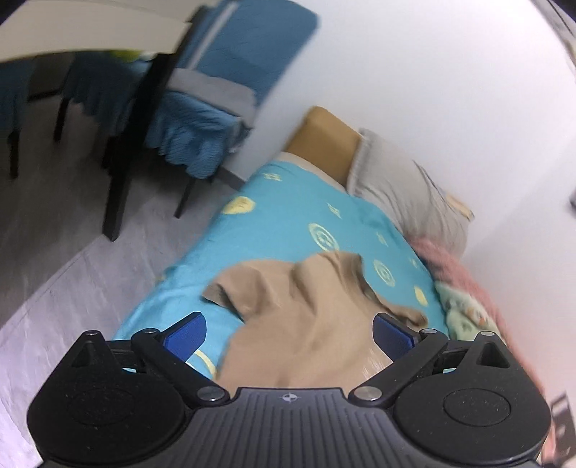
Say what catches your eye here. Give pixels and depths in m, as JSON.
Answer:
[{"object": "tan T-shirt", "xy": [310, 306], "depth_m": 0.397}, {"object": "mustard headboard", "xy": [324, 139], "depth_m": 0.945}, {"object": "turquoise bedspread", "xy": [284, 212], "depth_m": 0.581}, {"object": "grey floor", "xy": [72, 252], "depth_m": 0.581}, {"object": "blue-covered chair", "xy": [255, 45], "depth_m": 0.857}, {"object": "grey pillow", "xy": [407, 194], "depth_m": 0.941}]

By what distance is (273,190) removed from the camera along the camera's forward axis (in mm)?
632

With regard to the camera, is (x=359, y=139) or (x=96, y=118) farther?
(x=359, y=139)

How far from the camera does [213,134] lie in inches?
28.98

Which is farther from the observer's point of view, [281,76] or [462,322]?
[281,76]

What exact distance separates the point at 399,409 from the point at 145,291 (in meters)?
0.763

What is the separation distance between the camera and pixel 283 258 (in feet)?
1.522

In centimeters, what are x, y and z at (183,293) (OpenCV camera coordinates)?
(-13.8, 5.8, 32.6)

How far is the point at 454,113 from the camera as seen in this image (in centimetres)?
92.2

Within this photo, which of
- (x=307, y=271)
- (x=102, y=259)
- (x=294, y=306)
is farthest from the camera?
(x=102, y=259)

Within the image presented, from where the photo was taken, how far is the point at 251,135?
1127mm

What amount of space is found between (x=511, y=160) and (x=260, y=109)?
126.8 centimetres

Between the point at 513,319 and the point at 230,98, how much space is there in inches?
56.68

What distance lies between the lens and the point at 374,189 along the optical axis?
0.920m

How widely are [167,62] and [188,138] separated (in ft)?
1.174

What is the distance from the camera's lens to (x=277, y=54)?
88.5 centimetres

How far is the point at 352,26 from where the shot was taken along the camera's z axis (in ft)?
2.633

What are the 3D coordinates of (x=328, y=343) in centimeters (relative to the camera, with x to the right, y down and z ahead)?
(5.4, 13.5, 36.6)
